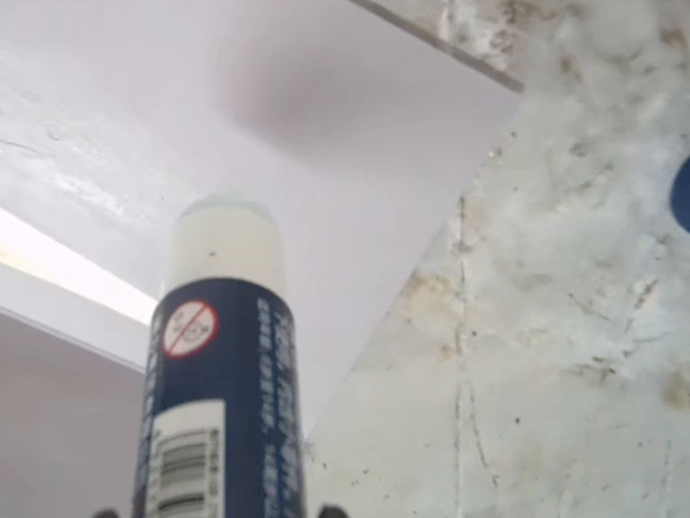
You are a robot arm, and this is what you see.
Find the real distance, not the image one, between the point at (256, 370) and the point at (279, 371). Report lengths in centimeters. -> About 0.5 cm
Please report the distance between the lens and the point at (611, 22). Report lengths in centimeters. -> About 17.2 cm
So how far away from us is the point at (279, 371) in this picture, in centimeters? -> About 10.8 cm
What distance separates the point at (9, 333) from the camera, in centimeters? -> About 18.0 cm
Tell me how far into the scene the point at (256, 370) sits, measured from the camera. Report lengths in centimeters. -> About 10.5 cm
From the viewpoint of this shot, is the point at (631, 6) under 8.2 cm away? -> No
